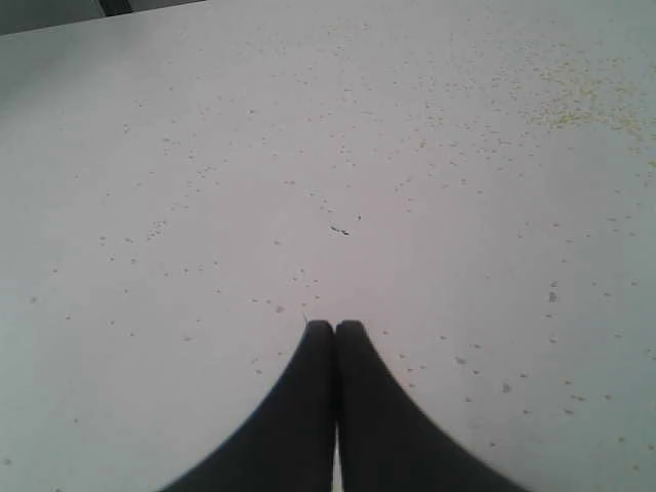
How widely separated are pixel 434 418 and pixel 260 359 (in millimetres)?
92

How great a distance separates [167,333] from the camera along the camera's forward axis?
287 millimetres

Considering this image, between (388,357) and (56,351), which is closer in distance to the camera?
(388,357)

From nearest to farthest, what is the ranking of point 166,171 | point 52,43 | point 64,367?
point 64,367
point 166,171
point 52,43

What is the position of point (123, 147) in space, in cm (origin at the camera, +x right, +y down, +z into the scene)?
(-17.6, -6.6, 44.1)

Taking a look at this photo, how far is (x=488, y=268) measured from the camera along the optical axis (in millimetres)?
283

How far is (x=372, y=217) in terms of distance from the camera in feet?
1.070

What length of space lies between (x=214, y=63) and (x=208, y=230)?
0.839 ft

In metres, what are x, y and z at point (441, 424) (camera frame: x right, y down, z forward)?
(0.051, 0.090, 0.227)

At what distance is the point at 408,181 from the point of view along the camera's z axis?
0.345 m

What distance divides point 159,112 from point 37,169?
0.376 feet

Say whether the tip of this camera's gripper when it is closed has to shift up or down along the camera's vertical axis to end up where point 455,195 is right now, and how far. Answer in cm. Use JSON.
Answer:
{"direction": "up", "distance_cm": 5.0}

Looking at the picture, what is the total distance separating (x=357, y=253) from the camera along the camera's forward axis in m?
0.307

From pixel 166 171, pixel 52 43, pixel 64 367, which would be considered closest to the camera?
pixel 64 367

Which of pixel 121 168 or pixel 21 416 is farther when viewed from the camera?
pixel 121 168

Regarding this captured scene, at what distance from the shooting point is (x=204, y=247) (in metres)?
0.333

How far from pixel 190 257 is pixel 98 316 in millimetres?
63

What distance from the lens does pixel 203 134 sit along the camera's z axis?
1.424 feet

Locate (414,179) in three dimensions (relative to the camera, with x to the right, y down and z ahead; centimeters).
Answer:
(6.0, -3.0, 34.6)

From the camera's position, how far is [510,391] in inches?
9.15

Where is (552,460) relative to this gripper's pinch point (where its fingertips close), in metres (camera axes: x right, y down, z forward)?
(0.091, 0.066, 0.090)

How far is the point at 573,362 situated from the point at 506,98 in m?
0.225

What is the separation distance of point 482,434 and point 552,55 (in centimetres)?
32.9

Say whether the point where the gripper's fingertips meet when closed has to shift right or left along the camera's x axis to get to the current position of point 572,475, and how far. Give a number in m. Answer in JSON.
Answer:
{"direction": "right", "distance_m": 0.097}

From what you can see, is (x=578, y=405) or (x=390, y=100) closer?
(x=578, y=405)

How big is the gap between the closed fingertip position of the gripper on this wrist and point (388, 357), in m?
0.142

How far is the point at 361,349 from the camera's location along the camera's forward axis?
0.328ft
